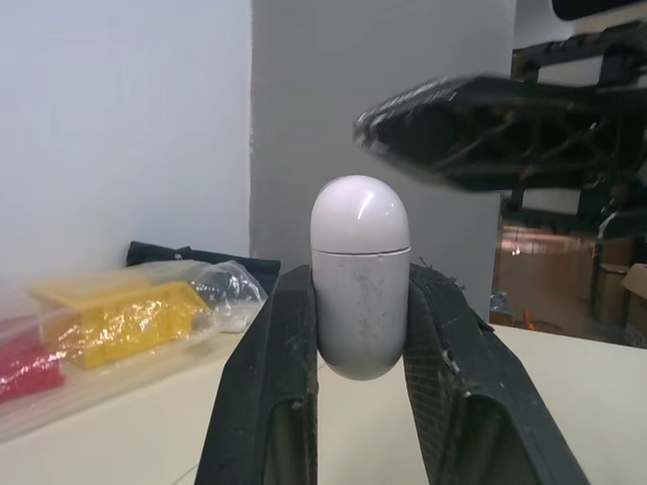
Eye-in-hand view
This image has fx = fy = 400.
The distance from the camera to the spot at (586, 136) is 104 mm.
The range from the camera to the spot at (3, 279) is 495 mm.
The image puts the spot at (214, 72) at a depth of 789 mm.
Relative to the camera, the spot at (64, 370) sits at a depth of 350 mm.
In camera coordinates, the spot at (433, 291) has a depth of 77 mm.
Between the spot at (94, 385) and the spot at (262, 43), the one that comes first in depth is the spot at (94, 385).
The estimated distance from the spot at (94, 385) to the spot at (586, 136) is 425 mm.
